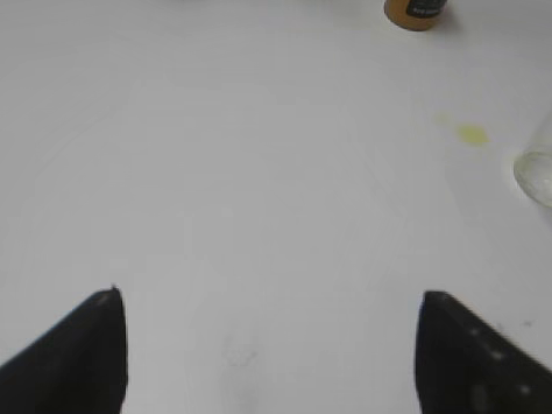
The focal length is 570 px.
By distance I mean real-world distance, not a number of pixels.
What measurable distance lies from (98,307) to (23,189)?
28.8 centimetres

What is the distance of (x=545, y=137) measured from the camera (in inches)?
15.22

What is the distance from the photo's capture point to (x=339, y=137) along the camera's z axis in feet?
1.374

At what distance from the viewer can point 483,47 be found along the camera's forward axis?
0.493 metres

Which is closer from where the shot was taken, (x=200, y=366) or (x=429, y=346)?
(x=429, y=346)

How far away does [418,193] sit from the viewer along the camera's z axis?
398 mm

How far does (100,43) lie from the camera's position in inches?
17.61

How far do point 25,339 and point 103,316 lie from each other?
9.38 inches

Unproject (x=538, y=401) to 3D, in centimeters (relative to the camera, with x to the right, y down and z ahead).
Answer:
(3.5, 2.6, 8.0)

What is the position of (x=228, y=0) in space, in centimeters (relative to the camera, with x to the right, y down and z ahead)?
(-4.1, -18.1, 49.4)

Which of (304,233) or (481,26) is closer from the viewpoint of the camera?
(304,233)

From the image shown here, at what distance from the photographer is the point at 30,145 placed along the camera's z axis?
0.385m

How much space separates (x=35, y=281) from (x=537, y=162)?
33.7 centimetres

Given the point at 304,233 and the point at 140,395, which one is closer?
the point at 140,395

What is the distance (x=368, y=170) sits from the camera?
40.4 centimetres

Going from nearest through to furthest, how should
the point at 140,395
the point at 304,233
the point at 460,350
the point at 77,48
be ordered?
the point at 460,350 < the point at 140,395 < the point at 304,233 < the point at 77,48

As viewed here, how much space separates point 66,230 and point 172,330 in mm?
94

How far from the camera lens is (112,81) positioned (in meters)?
0.426

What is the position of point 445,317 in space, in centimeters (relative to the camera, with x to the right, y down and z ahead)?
(3.1, 2.0, 10.5)

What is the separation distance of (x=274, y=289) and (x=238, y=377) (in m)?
0.056

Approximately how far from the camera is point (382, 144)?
1.377 feet

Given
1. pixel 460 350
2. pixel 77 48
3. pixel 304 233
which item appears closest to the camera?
pixel 460 350
